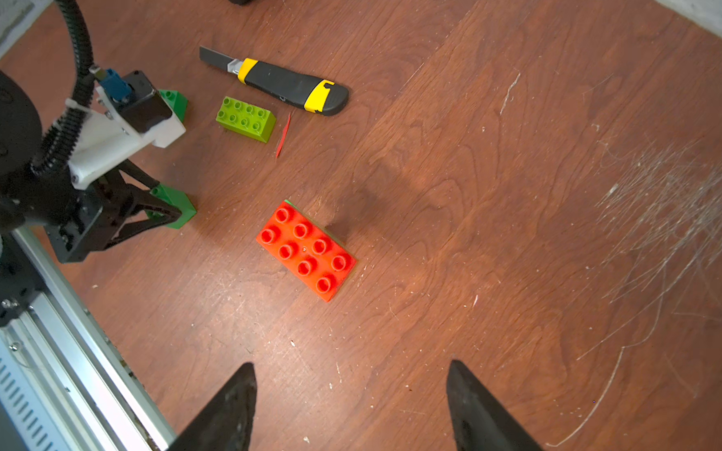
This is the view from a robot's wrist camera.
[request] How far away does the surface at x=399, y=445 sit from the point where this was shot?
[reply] about 28.2cm
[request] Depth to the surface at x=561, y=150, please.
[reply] about 30.3cm
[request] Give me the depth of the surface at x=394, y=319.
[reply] about 29.6cm
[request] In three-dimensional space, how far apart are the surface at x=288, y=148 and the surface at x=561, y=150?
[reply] about 30.7cm
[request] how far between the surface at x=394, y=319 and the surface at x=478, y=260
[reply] about 10.7cm
